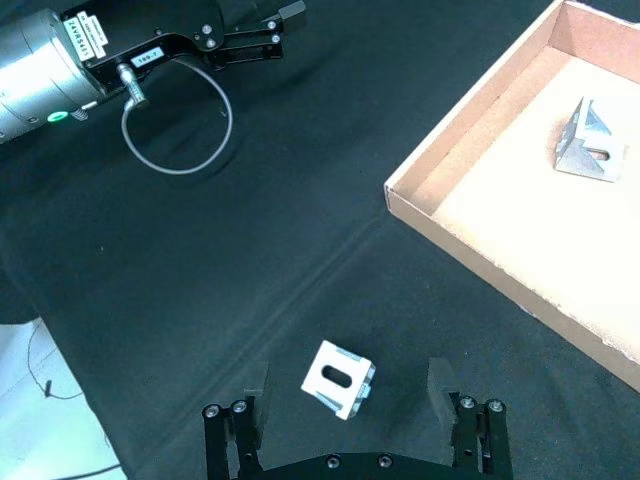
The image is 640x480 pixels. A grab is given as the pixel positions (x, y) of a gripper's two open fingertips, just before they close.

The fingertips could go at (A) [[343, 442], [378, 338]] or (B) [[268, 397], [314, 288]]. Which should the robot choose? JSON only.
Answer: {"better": "A", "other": "misses"}

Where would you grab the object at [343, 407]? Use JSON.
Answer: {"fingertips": [[324, 422], [368, 342]]}

